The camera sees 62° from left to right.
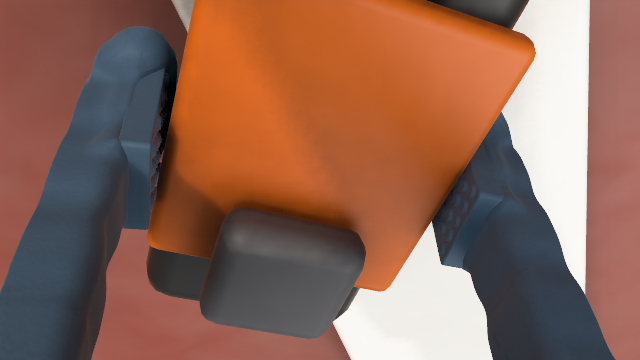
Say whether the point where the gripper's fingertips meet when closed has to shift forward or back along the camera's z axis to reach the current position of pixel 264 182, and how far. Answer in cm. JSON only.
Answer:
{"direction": "back", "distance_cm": 2.3}

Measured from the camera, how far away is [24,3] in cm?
15.6

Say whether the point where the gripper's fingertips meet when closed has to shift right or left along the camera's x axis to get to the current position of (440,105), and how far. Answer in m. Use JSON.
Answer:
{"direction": "right", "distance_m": 0.026}

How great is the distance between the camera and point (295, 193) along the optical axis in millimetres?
114

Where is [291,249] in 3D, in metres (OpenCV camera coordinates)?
(-0.006, 0.014, 0.109)

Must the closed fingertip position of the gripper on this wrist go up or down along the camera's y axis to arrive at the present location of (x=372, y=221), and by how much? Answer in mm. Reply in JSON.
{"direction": "down", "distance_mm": 26}

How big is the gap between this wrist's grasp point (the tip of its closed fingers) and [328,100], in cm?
3.5

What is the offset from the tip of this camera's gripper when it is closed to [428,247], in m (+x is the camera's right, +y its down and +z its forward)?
(0.045, 0.043, 0.072)

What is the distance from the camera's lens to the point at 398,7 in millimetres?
90

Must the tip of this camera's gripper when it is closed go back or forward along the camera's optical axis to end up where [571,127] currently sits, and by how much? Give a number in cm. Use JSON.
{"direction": "forward", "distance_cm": 3.9}

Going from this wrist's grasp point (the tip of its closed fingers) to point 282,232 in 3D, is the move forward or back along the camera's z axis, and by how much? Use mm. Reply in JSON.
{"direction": "back", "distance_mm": 26}

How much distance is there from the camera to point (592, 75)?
0.593ft

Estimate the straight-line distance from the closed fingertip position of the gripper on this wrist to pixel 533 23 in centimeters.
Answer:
7.1

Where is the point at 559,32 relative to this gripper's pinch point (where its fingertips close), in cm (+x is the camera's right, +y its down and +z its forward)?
(7.2, -2.5, 1.8)

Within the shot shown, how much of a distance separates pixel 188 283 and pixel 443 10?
9.3cm

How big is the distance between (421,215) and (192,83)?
5.7 cm

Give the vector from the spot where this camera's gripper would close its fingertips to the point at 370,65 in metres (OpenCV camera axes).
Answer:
(0.012, -0.004, -0.039)

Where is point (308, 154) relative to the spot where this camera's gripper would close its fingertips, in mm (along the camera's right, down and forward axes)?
(1, 12, -27)

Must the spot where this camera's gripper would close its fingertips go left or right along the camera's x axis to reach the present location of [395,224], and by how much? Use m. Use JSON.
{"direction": "right", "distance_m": 0.020}
